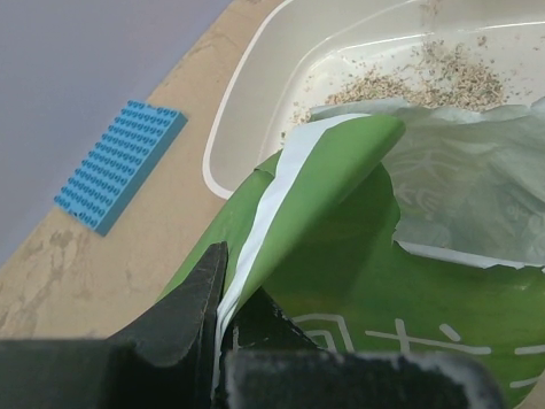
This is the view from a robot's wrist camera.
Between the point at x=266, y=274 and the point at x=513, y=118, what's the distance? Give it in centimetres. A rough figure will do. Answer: ~12 cm
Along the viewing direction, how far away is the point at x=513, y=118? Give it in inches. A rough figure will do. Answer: ~7 in
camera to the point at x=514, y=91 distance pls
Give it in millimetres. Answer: ~394 mm
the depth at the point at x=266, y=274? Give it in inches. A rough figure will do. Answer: ~4 in
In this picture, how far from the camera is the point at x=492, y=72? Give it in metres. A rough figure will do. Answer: ~0.41 m
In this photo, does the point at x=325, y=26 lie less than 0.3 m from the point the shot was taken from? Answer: No
